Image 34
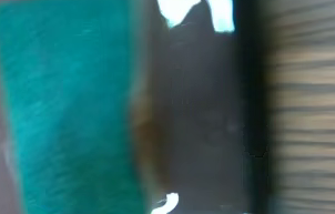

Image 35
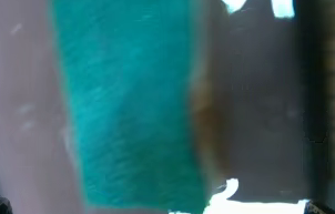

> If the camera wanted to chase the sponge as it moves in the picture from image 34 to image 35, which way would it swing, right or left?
right
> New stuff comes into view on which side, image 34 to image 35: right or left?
left
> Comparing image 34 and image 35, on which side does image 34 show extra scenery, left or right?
right
